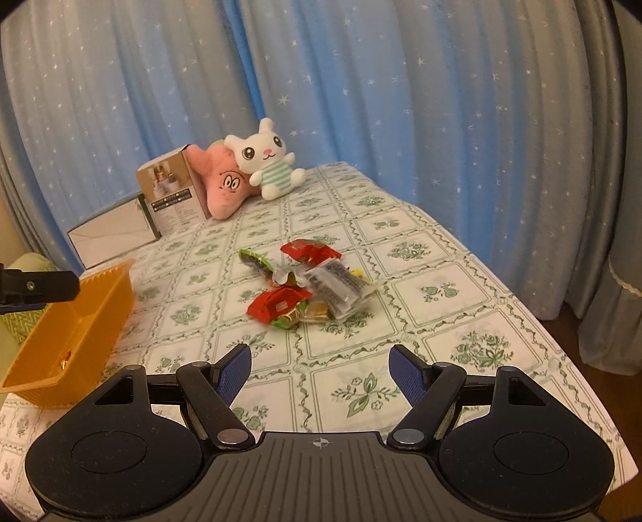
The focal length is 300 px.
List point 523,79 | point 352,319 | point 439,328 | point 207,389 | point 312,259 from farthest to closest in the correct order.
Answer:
point 523,79, point 312,259, point 352,319, point 439,328, point 207,389

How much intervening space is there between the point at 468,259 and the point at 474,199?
0.699 metres

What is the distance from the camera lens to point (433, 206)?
2.947ft

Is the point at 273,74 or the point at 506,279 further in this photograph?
the point at 506,279

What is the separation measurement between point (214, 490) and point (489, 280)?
31.5cm

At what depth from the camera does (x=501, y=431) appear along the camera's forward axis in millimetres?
52

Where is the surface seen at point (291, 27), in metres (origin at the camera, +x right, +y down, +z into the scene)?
(-0.074, -0.661, 0.585)

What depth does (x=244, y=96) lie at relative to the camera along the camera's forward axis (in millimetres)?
704

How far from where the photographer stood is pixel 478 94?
0.683 m

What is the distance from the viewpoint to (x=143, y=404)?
0.206 feet

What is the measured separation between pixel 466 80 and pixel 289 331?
2.815ft

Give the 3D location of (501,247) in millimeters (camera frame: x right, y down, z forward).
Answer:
(702, -120, 1009)

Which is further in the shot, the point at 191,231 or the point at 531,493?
the point at 191,231

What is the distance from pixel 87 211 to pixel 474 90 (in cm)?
156.5

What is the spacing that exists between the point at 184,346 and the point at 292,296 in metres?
0.142

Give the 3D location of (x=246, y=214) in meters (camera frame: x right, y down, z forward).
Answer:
(-0.156, -0.136, 0.622)

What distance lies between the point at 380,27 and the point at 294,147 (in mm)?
449

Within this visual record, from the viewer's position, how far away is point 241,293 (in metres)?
0.381

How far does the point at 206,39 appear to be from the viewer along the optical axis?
58.7 centimetres

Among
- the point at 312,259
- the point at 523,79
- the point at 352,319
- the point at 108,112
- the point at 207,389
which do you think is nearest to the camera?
the point at 207,389

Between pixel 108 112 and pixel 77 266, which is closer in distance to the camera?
pixel 108 112

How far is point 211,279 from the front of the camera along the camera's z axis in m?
0.433

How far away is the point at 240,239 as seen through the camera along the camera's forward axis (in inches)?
20.13
